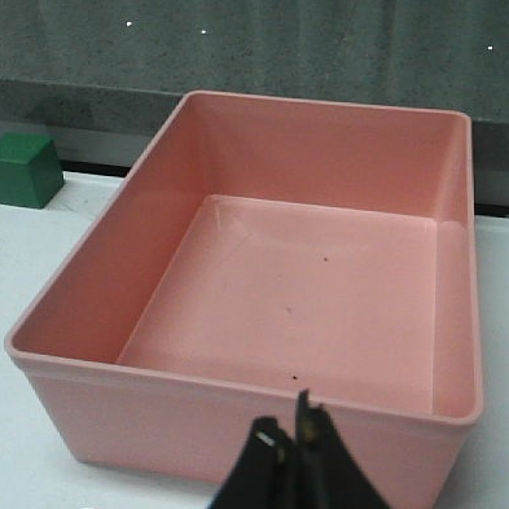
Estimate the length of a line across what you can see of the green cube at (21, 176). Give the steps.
True size ≈ 6.7 cm
Edge pixels: (21, 134), (21, 206)
Size in pixels = 206 - 134 = 72 px
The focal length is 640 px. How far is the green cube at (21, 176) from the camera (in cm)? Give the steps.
Distance from the camera = focal length · true size / size in pixels = 640 · 6.7 / 72 = 59.6 cm
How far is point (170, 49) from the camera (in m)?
0.619
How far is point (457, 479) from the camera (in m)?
0.382
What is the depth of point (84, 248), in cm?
38.9
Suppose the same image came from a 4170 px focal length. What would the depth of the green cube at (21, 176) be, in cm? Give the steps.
Distance from the camera = focal length · true size / size in pixels = 4170 · 6.7 / 72 = 388.0 cm
